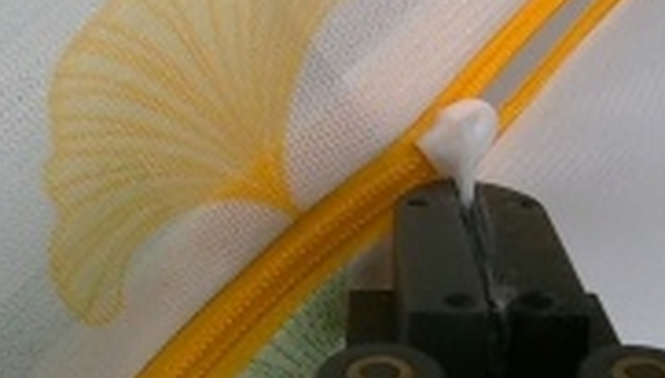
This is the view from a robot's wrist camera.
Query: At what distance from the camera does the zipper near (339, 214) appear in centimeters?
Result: 12.2 cm.
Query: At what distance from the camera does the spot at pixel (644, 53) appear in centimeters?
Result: 16.9 cm.
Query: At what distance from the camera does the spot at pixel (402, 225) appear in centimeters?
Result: 10.2 cm.
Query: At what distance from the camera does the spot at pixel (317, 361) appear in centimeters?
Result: 11.1 cm.
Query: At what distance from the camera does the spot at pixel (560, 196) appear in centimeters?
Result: 15.2 cm.
